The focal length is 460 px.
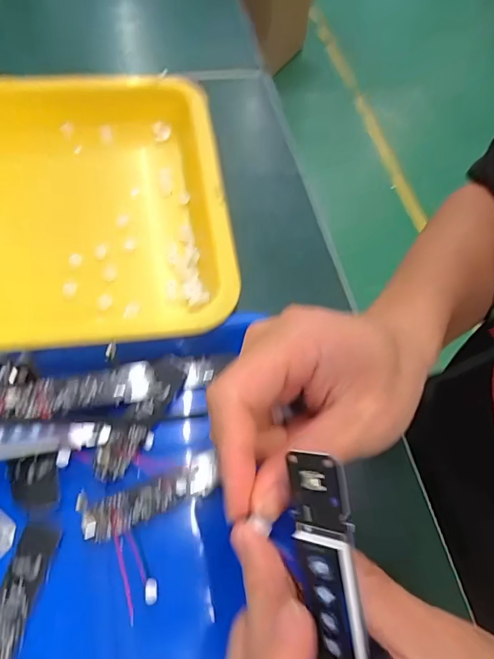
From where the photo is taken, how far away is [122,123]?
40.4cm

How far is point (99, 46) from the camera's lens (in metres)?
1.130

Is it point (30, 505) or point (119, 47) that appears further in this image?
point (119, 47)

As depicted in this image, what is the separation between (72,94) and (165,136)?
0.080m

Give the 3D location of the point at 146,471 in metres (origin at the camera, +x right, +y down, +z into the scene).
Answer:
(-0.056, 0.079, 0.248)

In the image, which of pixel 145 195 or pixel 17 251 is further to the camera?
pixel 145 195

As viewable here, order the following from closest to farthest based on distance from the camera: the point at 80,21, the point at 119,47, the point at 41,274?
the point at 41,274 < the point at 80,21 < the point at 119,47

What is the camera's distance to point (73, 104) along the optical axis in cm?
39.0

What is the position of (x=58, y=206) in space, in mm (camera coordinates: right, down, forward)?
(-144, -92, 350)

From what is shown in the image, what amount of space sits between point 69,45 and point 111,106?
0.984 m

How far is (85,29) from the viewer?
1.060 m

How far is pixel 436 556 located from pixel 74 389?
23.8cm

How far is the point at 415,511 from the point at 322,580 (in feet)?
0.584

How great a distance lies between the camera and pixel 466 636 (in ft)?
0.447

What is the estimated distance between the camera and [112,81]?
39.9 cm

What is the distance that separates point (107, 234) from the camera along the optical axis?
0.343m

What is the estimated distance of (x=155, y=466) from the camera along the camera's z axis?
0.820 feet

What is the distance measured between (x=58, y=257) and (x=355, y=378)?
0.241 meters

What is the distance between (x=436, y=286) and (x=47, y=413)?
22.8cm

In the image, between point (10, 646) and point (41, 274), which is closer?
point (10, 646)

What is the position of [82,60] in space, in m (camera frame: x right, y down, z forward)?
(-0.414, -0.665, 1.178)

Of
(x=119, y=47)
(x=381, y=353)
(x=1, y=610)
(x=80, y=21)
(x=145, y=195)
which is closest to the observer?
(x=381, y=353)

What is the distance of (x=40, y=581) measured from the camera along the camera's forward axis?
8.51 inches
